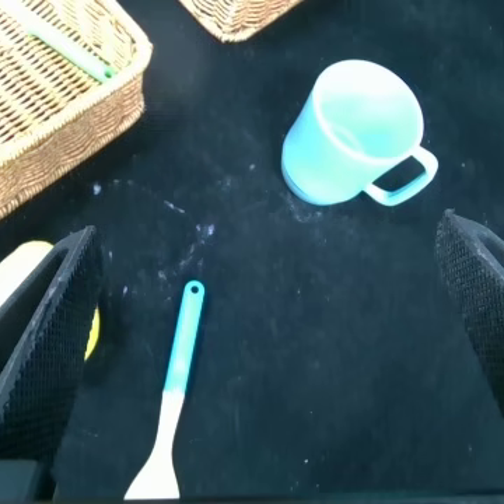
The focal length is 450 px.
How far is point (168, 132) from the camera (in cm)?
36.9
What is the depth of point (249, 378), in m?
0.326
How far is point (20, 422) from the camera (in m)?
0.078
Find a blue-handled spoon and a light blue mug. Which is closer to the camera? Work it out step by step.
Blue-handled spoon: at (151, 476), depth ≈ 29.2 cm
Light blue mug: at (357, 130), depth ≈ 35.1 cm
Compare the depths: 29.2 < 35.1
Answer: blue-handled spoon
